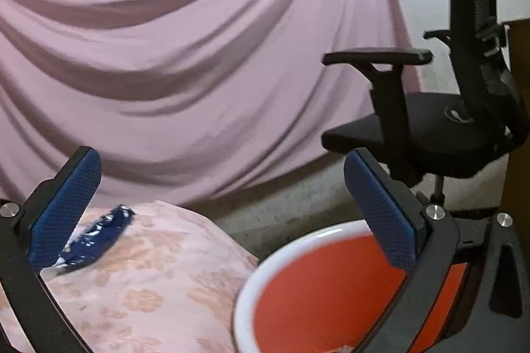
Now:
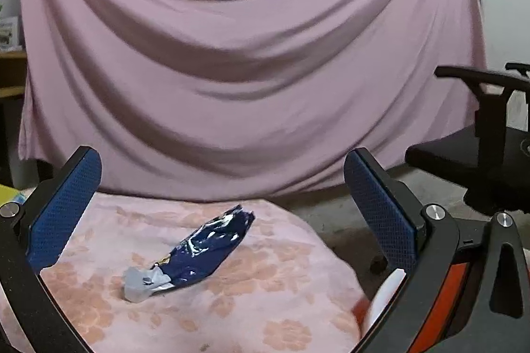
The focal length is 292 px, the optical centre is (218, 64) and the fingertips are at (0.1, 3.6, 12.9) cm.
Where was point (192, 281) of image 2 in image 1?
[84, 263]
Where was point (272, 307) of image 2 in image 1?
[137, 281]
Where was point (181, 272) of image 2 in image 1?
[74, 256]
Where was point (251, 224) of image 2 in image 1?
[131, 218]
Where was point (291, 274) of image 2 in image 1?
[159, 256]
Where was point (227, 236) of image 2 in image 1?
[112, 229]
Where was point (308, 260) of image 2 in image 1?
[179, 245]
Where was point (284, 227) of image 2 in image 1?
[167, 219]
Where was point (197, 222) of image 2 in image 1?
[93, 221]
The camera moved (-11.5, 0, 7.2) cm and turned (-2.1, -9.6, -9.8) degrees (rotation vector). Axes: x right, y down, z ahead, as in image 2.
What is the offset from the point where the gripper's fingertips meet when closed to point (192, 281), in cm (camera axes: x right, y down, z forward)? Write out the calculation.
Same point in image 1: (84, 263)
Lens distortion: too large to triangulate
Estimated depth ≈ 18.9 cm
Right of the camera ≈ -2.1 cm
Down from the camera ≈ 17.8 cm
Offset = (right, down, depth) - fingertips = (-2.1, 17.8, 18.9) - (0.1, 3.6, 12.9) = (-2.2, 14.2, 6.0) cm
Between the fingers? no
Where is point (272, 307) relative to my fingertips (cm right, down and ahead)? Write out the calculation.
Same point in image 1: (137, 281)
Lens distortion: too large to triangulate
Estimated depth ≈ 16.1 cm
Right of the camera ≈ 4.2 cm
Down from the camera ≈ 18.7 cm
Offset = (right, down, depth) - fingertips = (4.2, 18.7, 16.1) - (0.1, 3.6, 12.9) = (4.1, 15.1, 3.2) cm
Between the fingers? no
